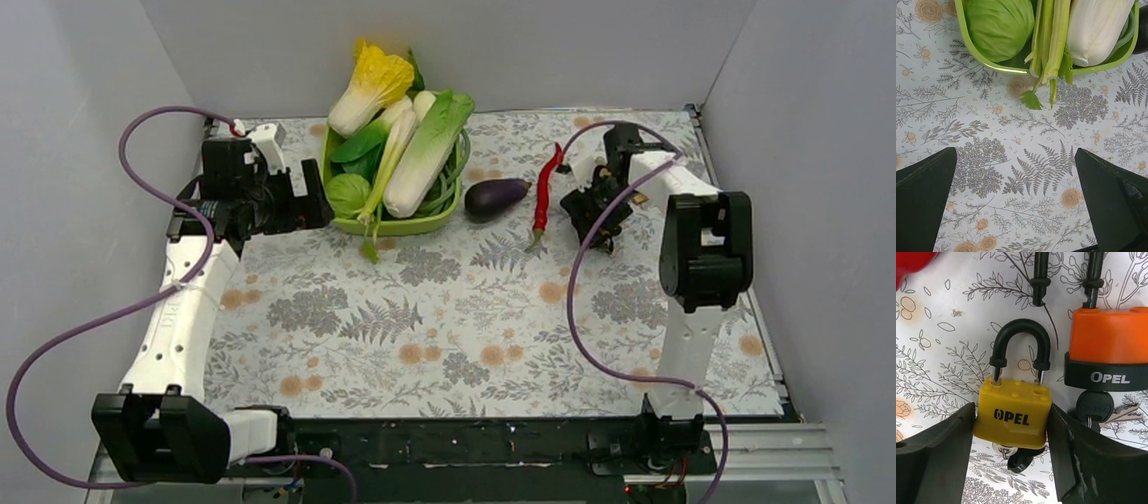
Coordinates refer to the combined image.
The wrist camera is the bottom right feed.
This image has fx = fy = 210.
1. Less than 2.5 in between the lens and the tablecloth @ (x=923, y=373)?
no
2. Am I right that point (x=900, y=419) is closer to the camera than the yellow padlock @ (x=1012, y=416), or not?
no
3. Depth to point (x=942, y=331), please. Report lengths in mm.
125 mm
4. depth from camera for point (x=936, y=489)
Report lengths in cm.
7.1 cm
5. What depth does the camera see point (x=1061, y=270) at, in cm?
10.7 cm
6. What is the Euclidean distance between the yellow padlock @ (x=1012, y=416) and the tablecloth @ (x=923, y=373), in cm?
7.0 cm
